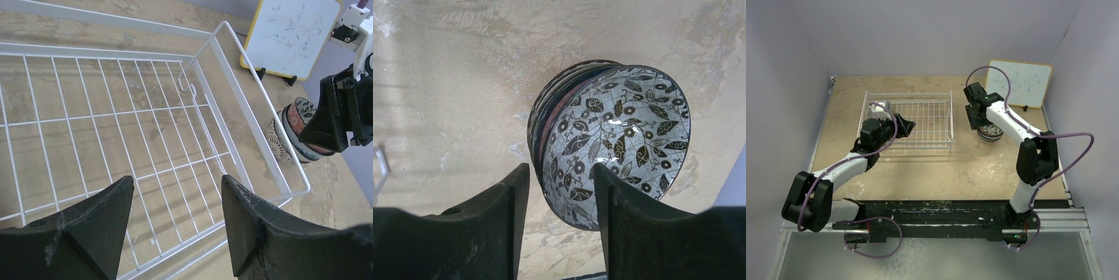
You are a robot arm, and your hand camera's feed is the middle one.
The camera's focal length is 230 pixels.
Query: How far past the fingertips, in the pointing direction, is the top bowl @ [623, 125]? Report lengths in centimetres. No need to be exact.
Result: Approx. 5 centimeters.
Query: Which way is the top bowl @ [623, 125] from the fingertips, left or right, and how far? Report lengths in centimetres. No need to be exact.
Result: Right: 5 centimeters.
